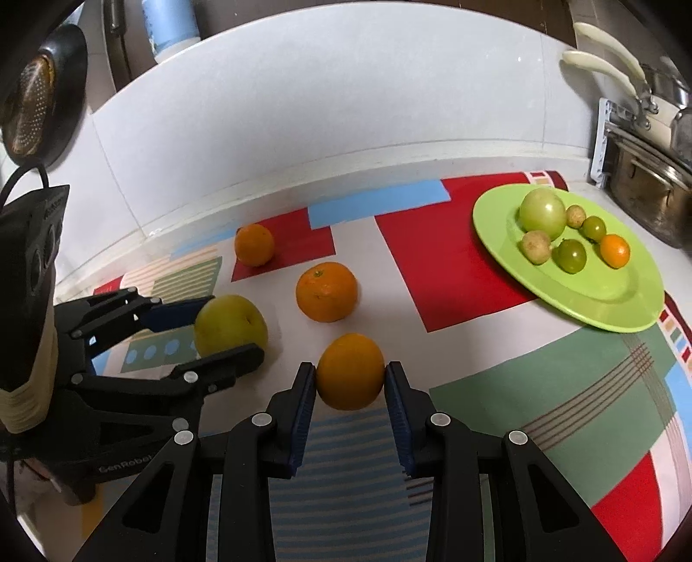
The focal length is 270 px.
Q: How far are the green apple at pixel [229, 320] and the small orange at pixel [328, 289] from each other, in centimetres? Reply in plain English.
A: That's roughly 6.3 cm.
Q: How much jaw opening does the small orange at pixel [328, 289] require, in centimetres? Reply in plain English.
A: The small orange at pixel [328, 289]: about 4.1 cm.
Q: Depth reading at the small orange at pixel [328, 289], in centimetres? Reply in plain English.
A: I'd estimate 16.6 cm.
